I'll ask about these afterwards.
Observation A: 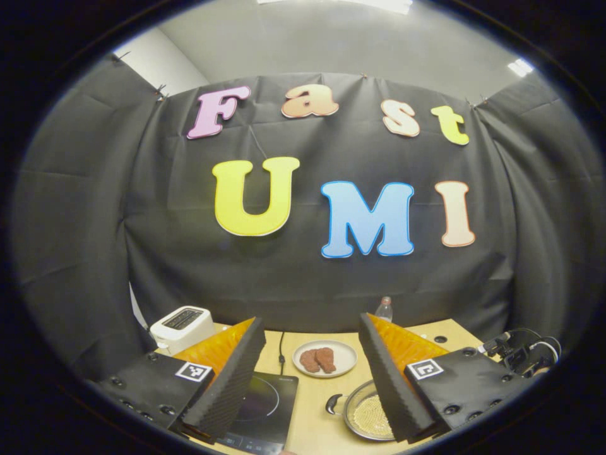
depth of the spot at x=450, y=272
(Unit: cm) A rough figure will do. 69 cm
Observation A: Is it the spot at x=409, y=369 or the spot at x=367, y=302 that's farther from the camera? The spot at x=367, y=302
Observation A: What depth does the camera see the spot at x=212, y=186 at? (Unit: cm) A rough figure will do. 75 cm
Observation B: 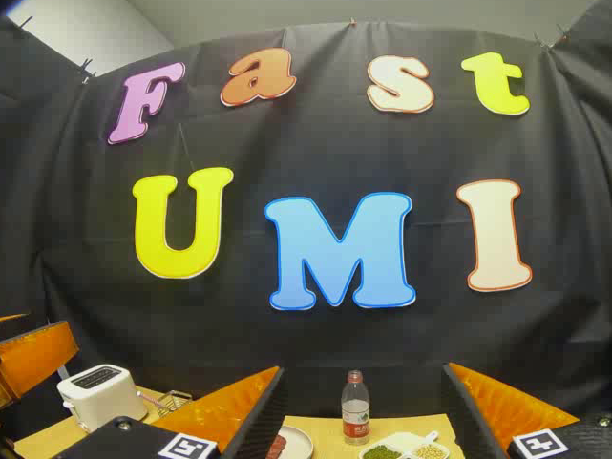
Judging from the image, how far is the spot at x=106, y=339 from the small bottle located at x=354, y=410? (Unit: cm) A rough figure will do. 73 cm
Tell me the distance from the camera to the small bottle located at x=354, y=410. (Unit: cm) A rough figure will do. 53 cm
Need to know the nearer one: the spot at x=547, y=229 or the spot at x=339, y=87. The spot at x=547, y=229
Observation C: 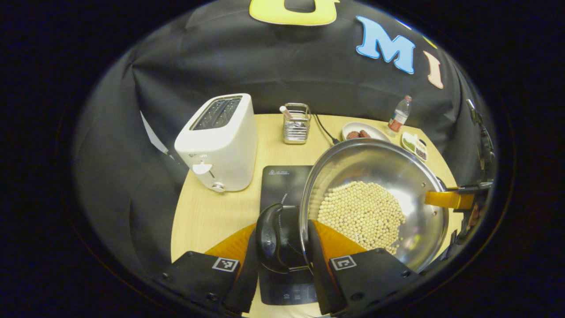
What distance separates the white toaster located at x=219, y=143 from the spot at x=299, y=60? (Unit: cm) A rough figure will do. 43 cm
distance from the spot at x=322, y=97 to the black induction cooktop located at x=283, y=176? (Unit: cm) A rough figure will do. 42 cm
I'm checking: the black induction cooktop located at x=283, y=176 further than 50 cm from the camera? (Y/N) N
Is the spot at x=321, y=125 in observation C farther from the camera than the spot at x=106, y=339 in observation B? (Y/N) N
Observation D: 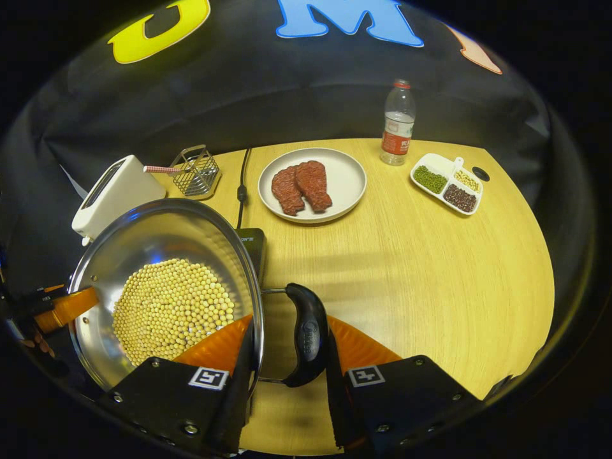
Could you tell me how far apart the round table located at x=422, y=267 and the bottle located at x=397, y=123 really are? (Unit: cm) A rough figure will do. 30 cm
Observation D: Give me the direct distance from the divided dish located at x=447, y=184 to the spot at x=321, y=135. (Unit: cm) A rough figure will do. 34 cm
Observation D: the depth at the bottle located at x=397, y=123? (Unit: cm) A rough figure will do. 32 cm
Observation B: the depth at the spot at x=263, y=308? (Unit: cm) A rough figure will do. 71 cm
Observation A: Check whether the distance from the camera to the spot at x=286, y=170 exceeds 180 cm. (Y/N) N
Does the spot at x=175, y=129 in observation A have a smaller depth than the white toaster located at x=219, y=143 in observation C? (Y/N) N
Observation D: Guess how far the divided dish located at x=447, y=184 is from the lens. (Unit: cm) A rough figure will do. 34 cm
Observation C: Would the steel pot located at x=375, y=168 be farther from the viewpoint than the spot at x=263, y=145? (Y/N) N
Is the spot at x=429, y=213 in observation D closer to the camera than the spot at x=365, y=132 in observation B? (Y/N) Y
